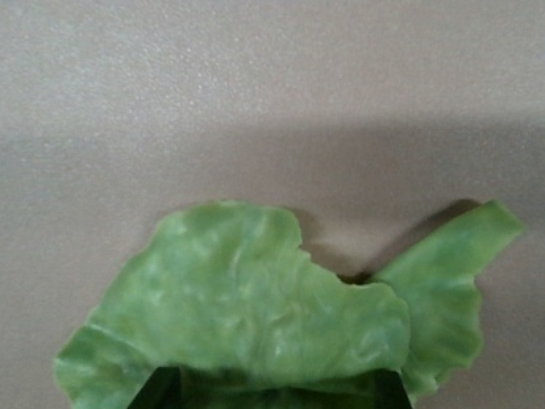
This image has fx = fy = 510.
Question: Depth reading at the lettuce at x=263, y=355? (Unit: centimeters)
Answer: 14.4 centimetres

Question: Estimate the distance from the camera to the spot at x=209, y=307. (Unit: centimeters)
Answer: 14.4 centimetres

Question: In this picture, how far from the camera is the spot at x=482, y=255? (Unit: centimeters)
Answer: 13.6 centimetres

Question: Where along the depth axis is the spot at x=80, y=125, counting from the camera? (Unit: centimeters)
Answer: 15.3 centimetres

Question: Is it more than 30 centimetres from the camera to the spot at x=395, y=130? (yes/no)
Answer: no

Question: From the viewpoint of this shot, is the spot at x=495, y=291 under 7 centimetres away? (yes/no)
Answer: no

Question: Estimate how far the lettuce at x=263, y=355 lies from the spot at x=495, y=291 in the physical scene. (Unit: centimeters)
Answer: 7.2 centimetres

